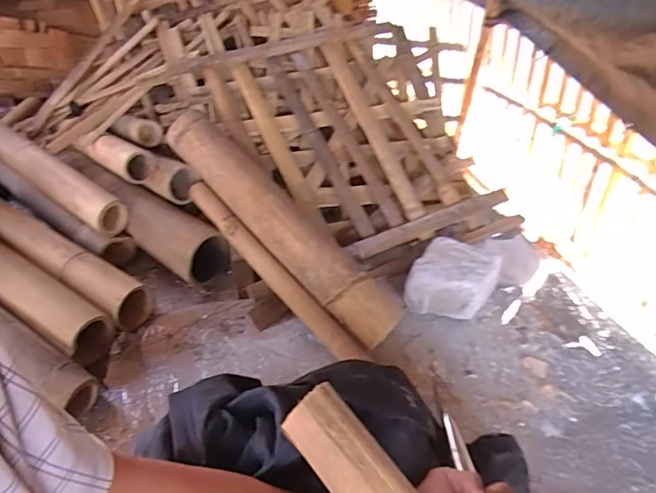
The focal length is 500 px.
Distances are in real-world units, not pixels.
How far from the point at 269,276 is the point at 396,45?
684 millimetres

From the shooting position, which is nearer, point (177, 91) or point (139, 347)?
point (139, 347)

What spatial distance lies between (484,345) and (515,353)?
4.5cm

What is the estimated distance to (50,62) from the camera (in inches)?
49.73

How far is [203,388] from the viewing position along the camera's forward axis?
0.545 m

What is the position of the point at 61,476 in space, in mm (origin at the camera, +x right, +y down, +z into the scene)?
(-178, 152, 320)

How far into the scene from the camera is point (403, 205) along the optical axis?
936 mm

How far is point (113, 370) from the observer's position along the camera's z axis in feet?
2.435

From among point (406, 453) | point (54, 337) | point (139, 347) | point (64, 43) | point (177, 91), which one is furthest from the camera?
point (64, 43)

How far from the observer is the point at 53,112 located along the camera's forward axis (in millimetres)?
1054

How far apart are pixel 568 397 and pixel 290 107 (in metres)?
0.727

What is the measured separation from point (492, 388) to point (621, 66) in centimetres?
105.1

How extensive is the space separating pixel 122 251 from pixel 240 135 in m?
0.319

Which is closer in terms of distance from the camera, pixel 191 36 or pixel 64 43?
pixel 191 36

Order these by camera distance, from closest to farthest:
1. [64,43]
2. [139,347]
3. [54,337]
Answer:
[54,337] → [139,347] → [64,43]

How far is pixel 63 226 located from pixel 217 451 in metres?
0.633

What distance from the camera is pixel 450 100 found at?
2.197 meters

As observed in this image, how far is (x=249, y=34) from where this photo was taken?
110.3 centimetres

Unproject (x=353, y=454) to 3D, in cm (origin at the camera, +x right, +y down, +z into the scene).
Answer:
(2.1, 18.7, 46.1)

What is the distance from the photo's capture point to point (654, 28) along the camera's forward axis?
118.6 centimetres

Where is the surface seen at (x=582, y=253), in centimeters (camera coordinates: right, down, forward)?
(86.7, 1.8, 180.4)

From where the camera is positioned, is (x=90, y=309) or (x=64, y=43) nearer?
(x=90, y=309)

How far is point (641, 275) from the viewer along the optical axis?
1.693 meters
